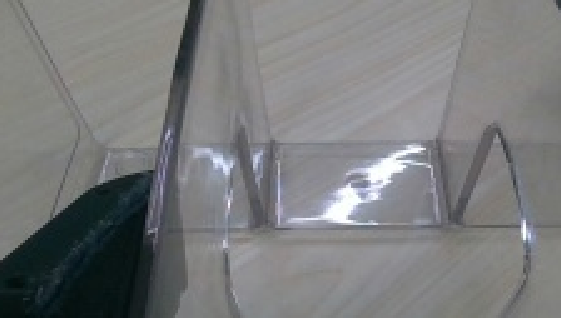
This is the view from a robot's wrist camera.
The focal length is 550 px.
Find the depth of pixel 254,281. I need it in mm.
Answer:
221 mm
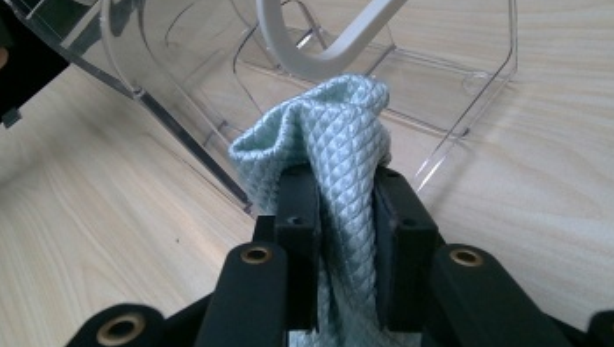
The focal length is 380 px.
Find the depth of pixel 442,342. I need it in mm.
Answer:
64 mm
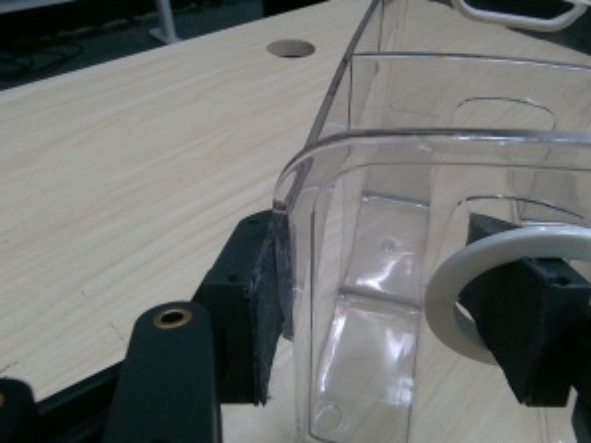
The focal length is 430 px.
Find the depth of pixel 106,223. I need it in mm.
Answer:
263 mm
